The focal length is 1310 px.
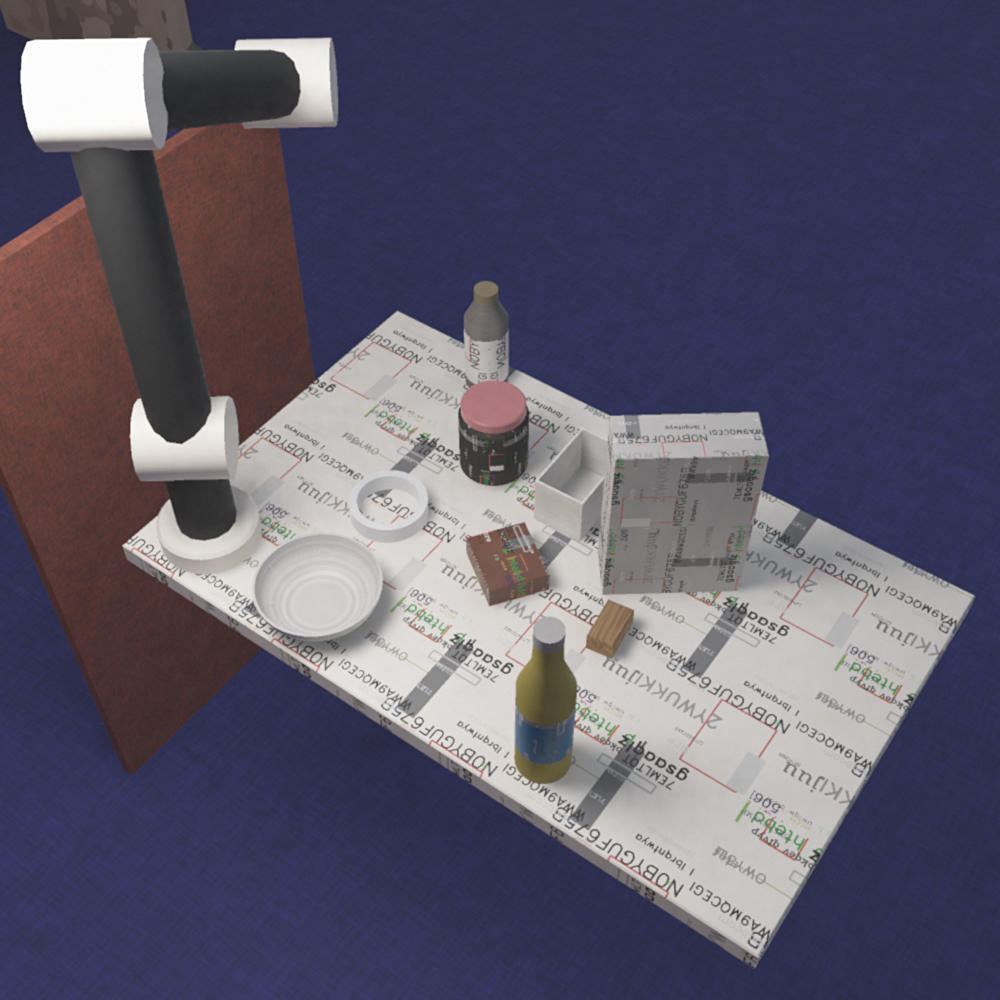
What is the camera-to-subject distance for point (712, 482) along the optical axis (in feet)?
4.481

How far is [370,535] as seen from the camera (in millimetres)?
1554

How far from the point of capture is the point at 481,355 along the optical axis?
5.488ft

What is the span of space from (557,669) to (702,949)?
0.969 metres

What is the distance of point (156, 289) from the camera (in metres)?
1.241

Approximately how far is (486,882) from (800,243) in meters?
1.773

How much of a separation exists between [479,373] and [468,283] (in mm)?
1369

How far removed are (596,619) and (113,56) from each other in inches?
29.71

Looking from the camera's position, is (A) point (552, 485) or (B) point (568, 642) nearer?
(B) point (568, 642)

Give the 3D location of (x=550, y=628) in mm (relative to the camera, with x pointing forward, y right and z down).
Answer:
(1194, 46, 117)

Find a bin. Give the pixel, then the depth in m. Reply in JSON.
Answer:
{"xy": [576, 482], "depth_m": 1.618}

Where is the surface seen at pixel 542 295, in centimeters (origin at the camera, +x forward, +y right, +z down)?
(299.6, 9.7, -46.8)

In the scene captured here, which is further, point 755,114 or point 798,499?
point 755,114

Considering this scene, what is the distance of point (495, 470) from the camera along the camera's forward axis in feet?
5.211

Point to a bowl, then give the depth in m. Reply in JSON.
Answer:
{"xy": [317, 586], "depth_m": 1.510}

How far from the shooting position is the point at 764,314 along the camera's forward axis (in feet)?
9.689

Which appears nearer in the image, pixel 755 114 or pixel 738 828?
pixel 738 828

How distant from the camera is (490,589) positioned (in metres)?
1.476

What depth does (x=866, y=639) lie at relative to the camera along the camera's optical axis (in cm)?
146.7
